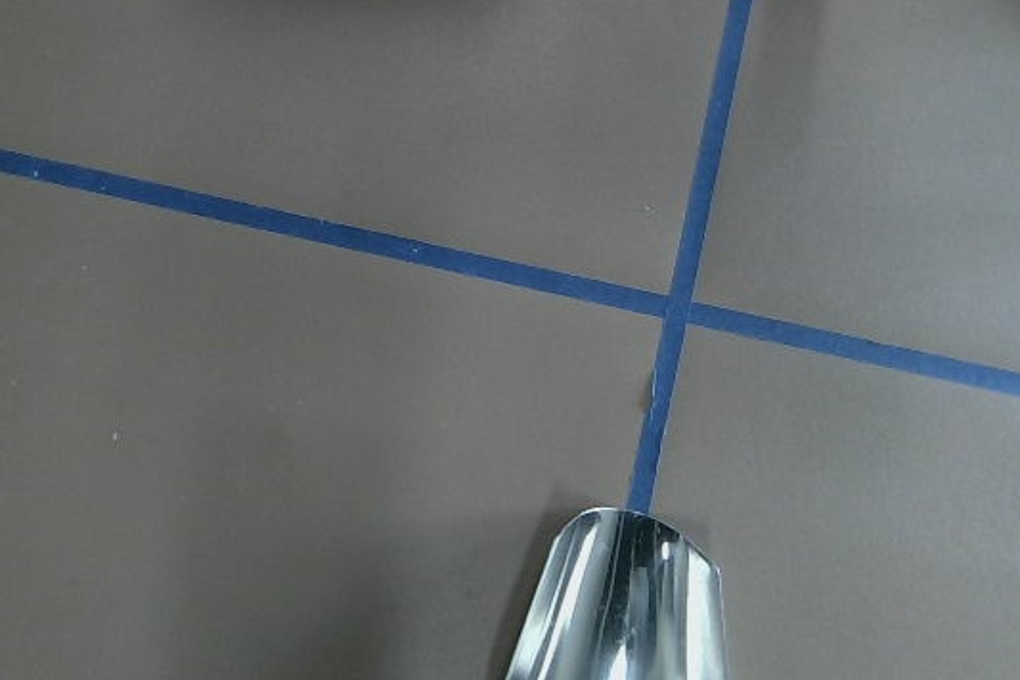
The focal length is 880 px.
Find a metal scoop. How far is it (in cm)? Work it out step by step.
Location: (620, 646)
Endpoints: (525, 624), (722, 624)
Span in the image = 722 − 525 = 197 px
Actual span ≈ 8.3 cm
Depth = focal length × actual span / span in the image = 880 × 8.3 / 197 = 37.1 cm
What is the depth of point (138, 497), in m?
0.378
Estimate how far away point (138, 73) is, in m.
0.395
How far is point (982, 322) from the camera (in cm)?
39.6
